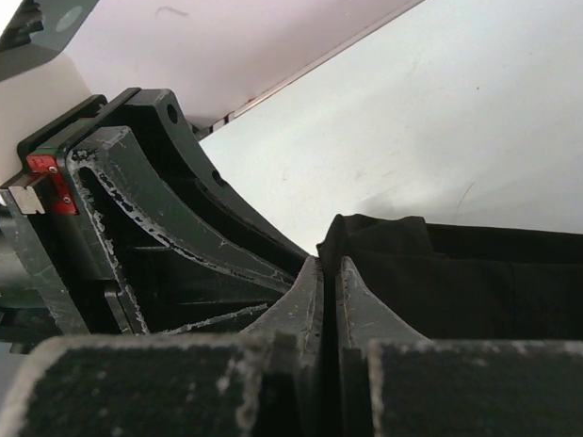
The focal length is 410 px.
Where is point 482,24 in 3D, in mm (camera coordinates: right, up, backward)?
(180, 183, -362)

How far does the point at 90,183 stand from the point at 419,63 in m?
0.35

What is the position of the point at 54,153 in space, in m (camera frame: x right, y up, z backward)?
(-0.067, 0.019, -0.122)

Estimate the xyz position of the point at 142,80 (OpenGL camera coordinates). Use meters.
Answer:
(-0.201, 0.188, -0.571)

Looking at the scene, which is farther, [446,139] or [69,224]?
[446,139]

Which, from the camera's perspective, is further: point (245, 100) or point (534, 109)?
point (245, 100)

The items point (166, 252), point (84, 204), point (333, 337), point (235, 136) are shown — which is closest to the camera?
point (333, 337)

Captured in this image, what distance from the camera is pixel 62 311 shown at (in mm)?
143

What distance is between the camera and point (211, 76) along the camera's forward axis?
57.3 centimetres

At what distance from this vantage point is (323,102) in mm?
452

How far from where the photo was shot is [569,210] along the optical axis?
26.1cm

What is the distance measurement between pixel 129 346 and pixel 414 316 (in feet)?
0.83

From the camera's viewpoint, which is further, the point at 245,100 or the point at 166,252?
the point at 245,100

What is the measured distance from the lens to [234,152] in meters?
0.52

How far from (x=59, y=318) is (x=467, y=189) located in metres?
0.28

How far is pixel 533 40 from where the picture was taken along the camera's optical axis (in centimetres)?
32.4

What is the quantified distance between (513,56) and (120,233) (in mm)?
346

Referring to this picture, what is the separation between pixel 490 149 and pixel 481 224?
0.07 m

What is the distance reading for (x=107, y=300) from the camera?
0.14 m

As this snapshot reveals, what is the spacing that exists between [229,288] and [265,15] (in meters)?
0.44

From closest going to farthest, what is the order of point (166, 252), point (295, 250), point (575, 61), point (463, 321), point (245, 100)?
1. point (166, 252)
2. point (295, 250)
3. point (463, 321)
4. point (575, 61)
5. point (245, 100)

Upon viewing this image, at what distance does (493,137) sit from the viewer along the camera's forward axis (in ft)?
1.03

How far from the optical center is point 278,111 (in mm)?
495
